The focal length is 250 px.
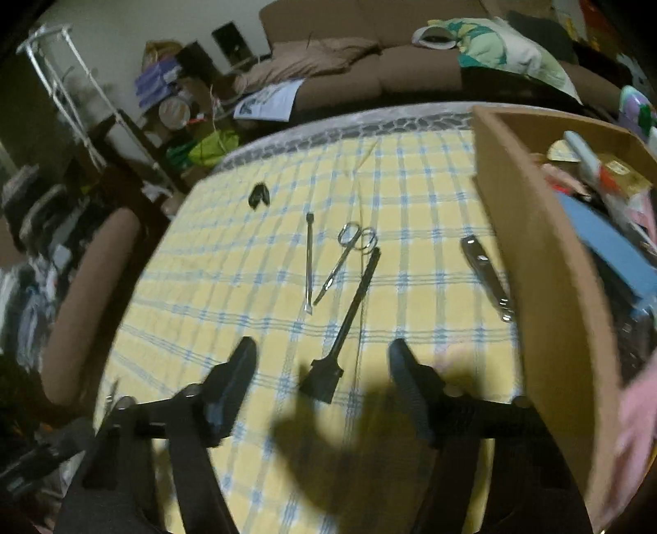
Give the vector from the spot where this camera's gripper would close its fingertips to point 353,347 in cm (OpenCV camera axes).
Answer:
(2.0, 1.6, 4.3)

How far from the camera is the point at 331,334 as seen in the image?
0.183m

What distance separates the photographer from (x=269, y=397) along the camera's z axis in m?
0.170

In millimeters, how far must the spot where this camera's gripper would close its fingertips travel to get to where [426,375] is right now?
60

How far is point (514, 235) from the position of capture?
5.23 inches

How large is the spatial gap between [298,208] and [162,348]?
0.228m

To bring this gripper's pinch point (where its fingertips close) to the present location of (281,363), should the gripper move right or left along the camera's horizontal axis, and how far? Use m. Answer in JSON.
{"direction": "left", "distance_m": 0.033}

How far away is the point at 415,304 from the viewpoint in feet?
0.576

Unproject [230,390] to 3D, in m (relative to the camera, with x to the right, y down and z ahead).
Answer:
(-0.032, 0.040, 0.076)

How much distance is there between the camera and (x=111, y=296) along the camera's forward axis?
1.909ft

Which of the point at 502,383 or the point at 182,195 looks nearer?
the point at 502,383

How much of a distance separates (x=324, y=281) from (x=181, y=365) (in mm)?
169

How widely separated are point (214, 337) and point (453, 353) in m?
0.205

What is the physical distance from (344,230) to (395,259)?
0.060 meters

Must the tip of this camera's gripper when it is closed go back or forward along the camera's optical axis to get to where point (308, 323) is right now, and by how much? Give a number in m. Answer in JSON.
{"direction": "forward", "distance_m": 0.066}

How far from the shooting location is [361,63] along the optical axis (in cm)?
71.5

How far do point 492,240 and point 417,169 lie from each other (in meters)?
0.125

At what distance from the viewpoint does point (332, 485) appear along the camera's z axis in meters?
0.120

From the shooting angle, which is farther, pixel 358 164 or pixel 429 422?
pixel 358 164

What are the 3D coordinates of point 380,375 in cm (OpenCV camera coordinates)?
(3.8, 6.8, 15.6)

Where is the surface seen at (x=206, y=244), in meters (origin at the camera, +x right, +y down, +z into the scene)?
(-0.157, -0.038, 0.315)

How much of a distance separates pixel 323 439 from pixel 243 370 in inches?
3.66

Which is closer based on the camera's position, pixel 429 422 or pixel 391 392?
pixel 429 422

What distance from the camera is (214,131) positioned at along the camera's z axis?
102.1 centimetres

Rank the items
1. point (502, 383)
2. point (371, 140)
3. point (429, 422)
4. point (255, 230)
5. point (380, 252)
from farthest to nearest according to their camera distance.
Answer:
point (371, 140) > point (255, 230) > point (380, 252) > point (502, 383) > point (429, 422)

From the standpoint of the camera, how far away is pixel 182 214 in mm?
406

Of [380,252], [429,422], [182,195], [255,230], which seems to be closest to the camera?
[429,422]
